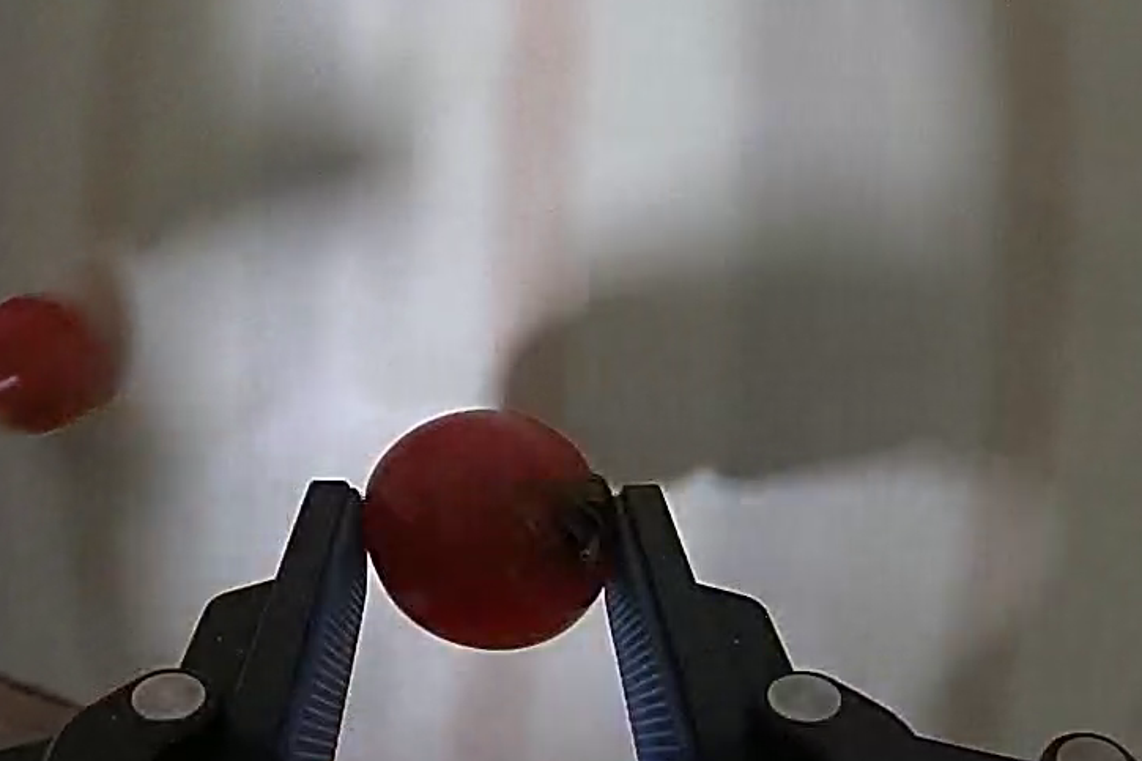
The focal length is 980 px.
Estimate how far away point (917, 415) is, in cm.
14.1
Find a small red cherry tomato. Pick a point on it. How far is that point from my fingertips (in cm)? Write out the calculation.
Where the fingertips would meet: pixel (488, 533), depth ≈ 12.9 cm
Small red cherry tomato: pixel (484, 547), depth ≈ 10.9 cm
Forward = object depth - fingertip depth = 10.9 - 12.9 = -2.0 cm
Right of the fingertips ≈ -0.1 cm
Down from the fingertips ≈ -0.4 cm
Distance = sqrt(forward^2 + right^2 + down^2) = sqrt((-2.0)^2 + (-0.1)^2 + (-0.4)^2) = 2.0 cm
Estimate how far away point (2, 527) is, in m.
0.188
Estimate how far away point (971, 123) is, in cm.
14.0
